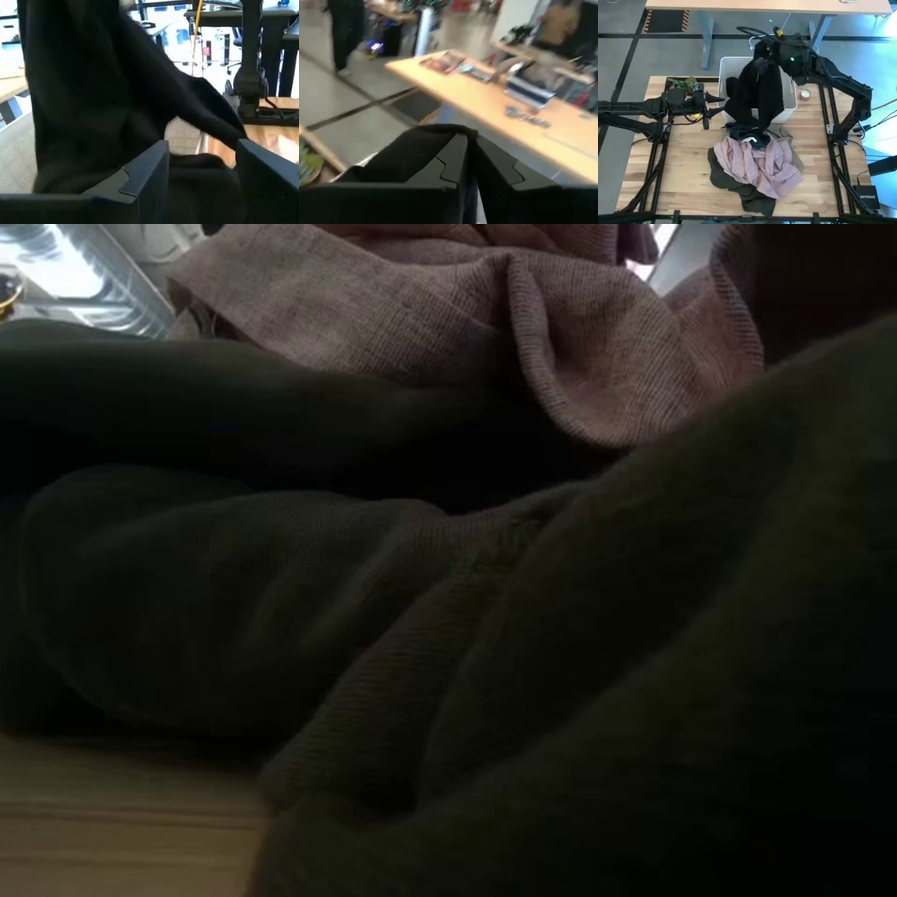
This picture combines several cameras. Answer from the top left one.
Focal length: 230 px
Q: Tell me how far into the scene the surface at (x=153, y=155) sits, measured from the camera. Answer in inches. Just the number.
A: 3.4
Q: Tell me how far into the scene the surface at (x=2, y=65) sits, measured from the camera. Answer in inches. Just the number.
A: 58.0
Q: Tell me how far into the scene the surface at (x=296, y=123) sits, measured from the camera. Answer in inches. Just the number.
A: 25.2
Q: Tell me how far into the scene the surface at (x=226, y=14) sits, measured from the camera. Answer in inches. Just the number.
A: 40.1
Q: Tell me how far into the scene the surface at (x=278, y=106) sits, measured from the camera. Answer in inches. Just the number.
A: 29.0
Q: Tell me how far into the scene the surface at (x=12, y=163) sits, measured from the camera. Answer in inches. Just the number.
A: 14.8
